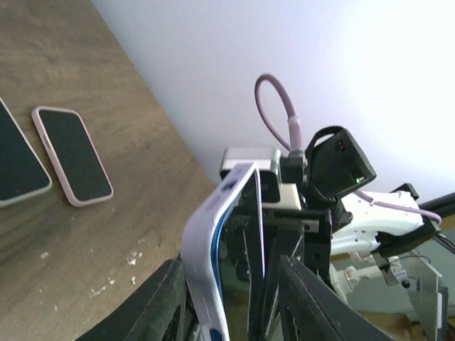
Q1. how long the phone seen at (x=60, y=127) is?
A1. About 0.156 metres.

